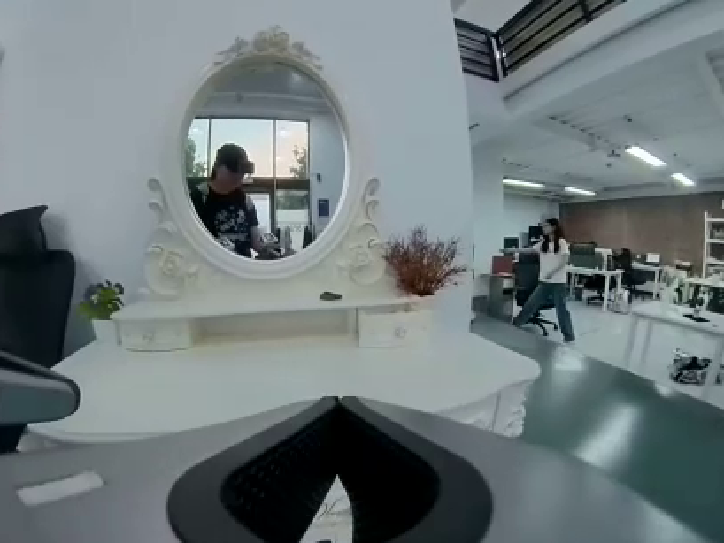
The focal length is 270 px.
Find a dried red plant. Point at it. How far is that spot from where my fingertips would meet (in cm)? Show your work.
Where the fingertips would meet: at (330, 395), depth ≈ 10.7 cm
Dried red plant: at (425, 264), depth ≈ 68.3 cm
Forward = object depth - fingertip depth = 68.3 - 10.7 = 57.6 cm
Right of the fingertips ≈ 21.1 cm
Down from the fingertips ≈ -6.7 cm
Total distance = sqrt(forward^2 + right^2 + down^2) = sqrt(57.6^2 + 21.1^2 + (-6.7)^2) = 61.7 cm
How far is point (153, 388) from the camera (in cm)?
37.9
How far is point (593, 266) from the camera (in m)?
3.538
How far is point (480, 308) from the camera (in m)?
4.014
